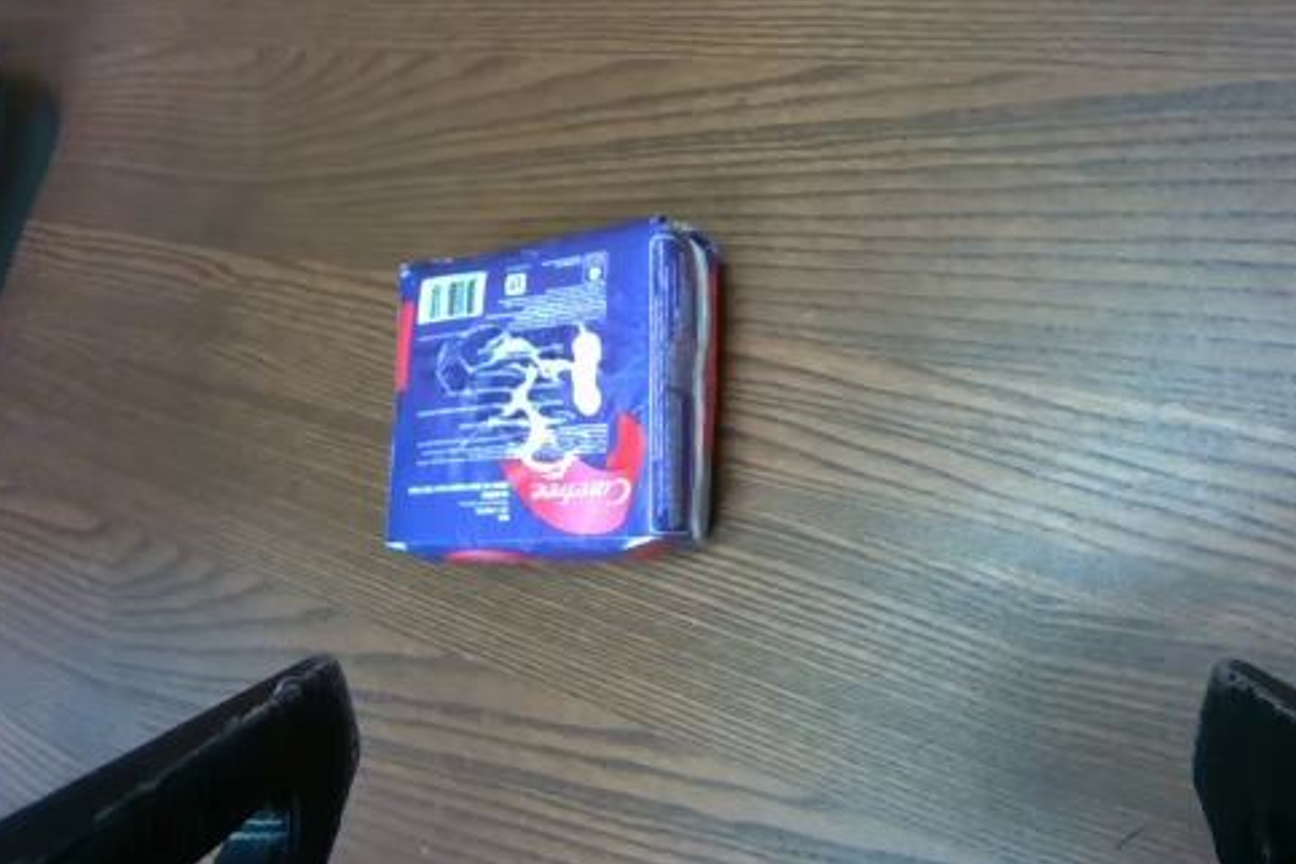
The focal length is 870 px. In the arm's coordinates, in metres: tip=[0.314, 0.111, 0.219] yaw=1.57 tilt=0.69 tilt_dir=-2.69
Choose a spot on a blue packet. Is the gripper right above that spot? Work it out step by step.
Blue packet: pixel (559, 328)
Spot straight below the gripper: (994, 600)
Error right in the image: about -0.146 m
Error up in the image: about 0.096 m
Image right, in the arm's axes = (cos(yaw), sin(yaw)) = (cos(1.57), sin(1.57)) = (0.001, 1.000)
Image up, in the arm's axes = (-sin(yaw), cos(yaw)) = (-1.000, 0.001)
Move = error right * image right + error up * image up = -0.146 * (0.001, 1.000) + 0.096 * (-1.000, 0.001) = (-0.096, -0.146) m
New position = tip + move = (0.314, 0.111) + (-0.096, -0.146) = (0.218, -0.035) m
Length of the move = sqrt((-0.096)^2 + (-0.146)^2) = 0.175 m
Lined up (within 0.02 m)? 0.175 >= 0.02, so no
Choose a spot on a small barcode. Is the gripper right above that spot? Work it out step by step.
Small barcode: pixel (452, 296)
Spot straight below the gripper: (994, 600)
Error right in the image: about -0.198 m
Error up in the image: about 0.114 m
Image right, in the arm's axes = (cos(yaw), sin(yaw)) = (cos(1.57), sin(1.57)) = (0.001, 1.000)
Image up, in the arm's axes = (-sin(yaw), cos(yaw)) = (-1.000, 0.001)
Move = error right * image right + error up * image up = -0.198 * (0.001, 1.000) + 0.114 * (-1.000, 0.001) = (-0.114, -0.198) m
New position = tip + move = (0.314, 0.111) + (-0.114, -0.198) = (0.200, -0.087) m
Length of the move = sqrt((-0.114)^2 + (-0.198)^2) = 0.228 m
Lined up (within 0.02 m)? 0.228 >= 0.02, so no
